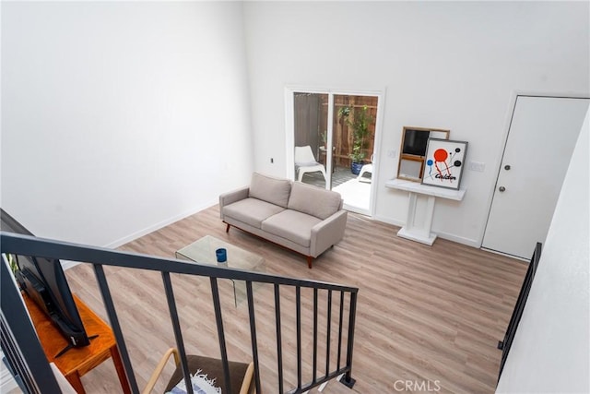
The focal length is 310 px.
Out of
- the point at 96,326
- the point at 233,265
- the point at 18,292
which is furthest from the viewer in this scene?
the point at 233,265

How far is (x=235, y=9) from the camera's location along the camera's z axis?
5070 mm

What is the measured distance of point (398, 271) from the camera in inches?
148

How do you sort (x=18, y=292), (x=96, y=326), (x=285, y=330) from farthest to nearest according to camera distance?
(x=285, y=330) > (x=96, y=326) > (x=18, y=292)

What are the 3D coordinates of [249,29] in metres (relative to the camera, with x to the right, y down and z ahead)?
(-0.78, -2.85, 5.27)

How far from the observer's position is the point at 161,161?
459 centimetres

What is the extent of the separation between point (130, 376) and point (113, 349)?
1.33 meters

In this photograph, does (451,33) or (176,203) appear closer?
(451,33)

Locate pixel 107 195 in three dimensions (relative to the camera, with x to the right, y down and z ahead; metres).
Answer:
(-2.43, -0.02, 4.03)

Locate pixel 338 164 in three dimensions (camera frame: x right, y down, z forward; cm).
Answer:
(78, -57, 550)

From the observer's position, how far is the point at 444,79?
153 inches

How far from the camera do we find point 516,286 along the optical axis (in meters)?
3.47

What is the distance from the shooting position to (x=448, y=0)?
362 cm

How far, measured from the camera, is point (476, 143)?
390 cm

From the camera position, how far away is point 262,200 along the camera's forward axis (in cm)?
470

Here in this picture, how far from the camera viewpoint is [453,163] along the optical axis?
407 centimetres

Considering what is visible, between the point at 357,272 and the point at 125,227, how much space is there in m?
3.20

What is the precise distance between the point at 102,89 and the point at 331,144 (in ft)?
11.0

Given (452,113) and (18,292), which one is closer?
(18,292)

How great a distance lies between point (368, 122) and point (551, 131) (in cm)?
225

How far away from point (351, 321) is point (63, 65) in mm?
3875

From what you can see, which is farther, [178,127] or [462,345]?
[178,127]

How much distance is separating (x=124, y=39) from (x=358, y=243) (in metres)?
3.98
